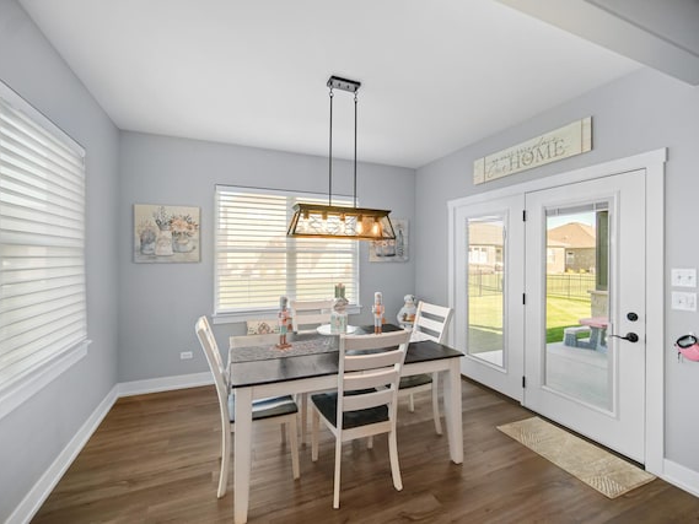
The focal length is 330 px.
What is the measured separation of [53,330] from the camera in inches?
79.9

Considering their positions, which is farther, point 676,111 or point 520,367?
point 520,367

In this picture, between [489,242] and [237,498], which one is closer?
[237,498]

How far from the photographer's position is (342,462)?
226cm

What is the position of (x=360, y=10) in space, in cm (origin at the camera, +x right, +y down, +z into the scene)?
(6, -133, 173)

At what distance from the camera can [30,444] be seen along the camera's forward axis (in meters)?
1.76

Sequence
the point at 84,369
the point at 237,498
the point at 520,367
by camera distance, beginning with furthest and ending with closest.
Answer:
the point at 520,367 → the point at 84,369 → the point at 237,498

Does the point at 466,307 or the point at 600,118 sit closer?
the point at 600,118

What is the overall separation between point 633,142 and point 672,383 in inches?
64.2

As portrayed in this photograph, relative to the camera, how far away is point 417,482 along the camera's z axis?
6.75 ft

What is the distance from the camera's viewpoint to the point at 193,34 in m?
1.93

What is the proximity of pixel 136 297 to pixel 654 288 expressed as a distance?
4.41 m

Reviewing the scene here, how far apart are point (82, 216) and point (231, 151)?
168 cm

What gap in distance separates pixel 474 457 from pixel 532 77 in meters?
2.78

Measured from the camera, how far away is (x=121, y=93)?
8.56 feet

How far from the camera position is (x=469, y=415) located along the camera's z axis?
298cm

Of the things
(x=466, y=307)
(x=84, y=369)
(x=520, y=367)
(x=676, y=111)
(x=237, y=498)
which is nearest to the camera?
(x=237, y=498)

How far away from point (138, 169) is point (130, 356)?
1942mm

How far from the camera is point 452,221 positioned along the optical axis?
4034mm

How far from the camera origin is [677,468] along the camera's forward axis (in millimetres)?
2078

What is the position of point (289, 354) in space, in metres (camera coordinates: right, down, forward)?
(-0.42, 0.64, 2.26)

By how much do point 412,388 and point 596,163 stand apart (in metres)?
2.23

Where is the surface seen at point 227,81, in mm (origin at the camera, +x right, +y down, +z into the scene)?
(-913, -1351, 2435)
